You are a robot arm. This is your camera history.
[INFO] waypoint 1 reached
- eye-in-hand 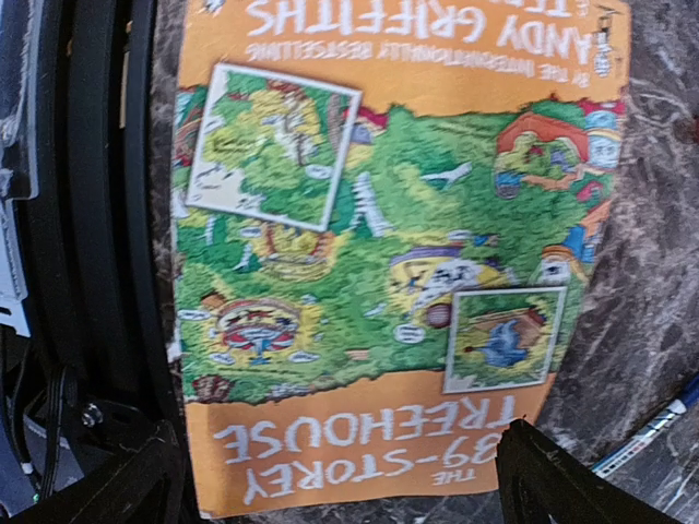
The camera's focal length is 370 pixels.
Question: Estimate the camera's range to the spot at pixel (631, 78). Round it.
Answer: About 10 centimetres

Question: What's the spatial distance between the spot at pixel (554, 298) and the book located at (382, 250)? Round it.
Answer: About 6 centimetres

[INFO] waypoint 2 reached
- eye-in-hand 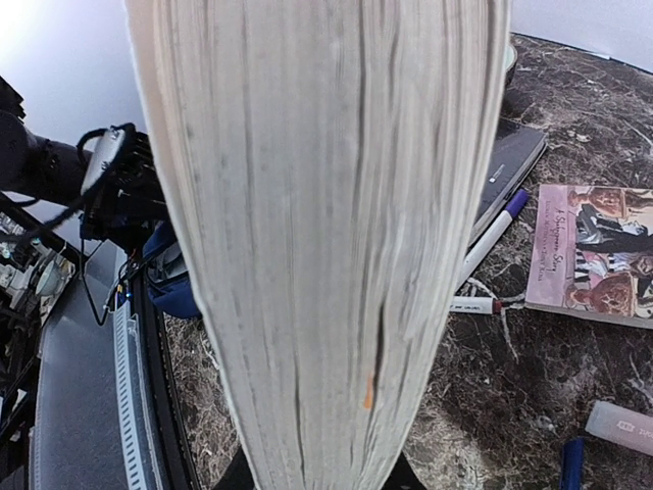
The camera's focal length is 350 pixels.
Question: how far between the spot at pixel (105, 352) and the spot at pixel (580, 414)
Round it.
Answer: About 64 centimetres

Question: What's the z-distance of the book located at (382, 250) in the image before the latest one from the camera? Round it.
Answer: About 10 centimetres

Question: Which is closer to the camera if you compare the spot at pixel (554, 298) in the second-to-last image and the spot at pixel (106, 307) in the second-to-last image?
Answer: The spot at pixel (554, 298) in the second-to-last image

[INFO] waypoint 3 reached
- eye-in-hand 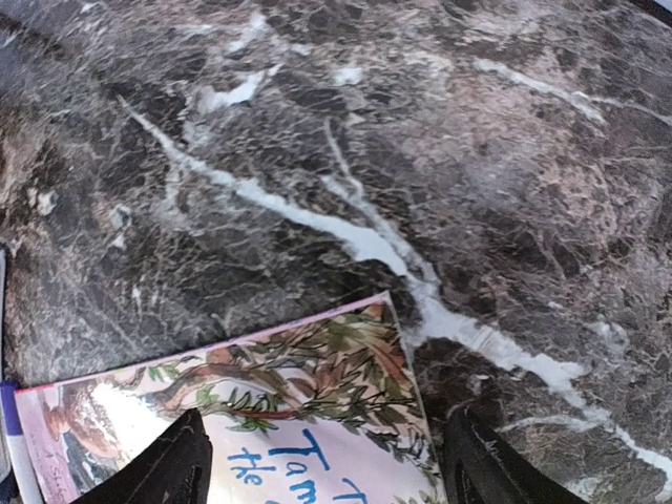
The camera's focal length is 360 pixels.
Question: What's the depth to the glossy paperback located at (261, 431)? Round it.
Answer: About 10 centimetres

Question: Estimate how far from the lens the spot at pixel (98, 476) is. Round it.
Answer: About 12 centimetres

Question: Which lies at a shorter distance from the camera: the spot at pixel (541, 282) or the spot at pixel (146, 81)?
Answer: The spot at pixel (541, 282)

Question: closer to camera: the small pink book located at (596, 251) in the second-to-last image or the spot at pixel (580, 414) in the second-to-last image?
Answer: The spot at pixel (580, 414) in the second-to-last image

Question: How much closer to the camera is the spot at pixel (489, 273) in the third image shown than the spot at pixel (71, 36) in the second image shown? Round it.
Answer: 44 centimetres

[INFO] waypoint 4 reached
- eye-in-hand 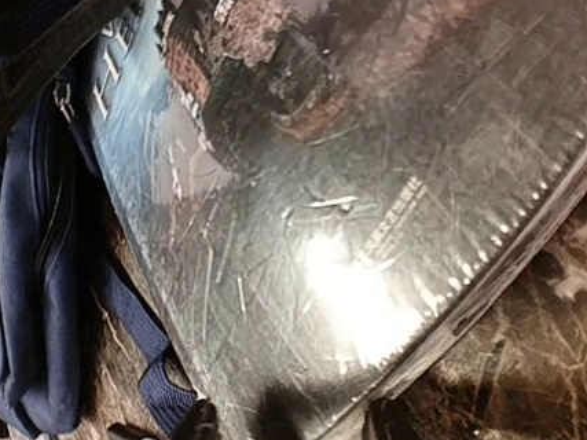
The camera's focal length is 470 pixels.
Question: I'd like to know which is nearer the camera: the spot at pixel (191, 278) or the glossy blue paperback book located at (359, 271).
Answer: The glossy blue paperback book located at (359, 271)

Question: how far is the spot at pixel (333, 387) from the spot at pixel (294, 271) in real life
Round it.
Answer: About 2 centimetres

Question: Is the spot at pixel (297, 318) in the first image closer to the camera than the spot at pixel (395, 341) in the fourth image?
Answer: No

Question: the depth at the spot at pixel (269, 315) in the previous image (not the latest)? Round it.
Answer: About 11 centimetres

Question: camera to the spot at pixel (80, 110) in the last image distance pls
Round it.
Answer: About 19 centimetres

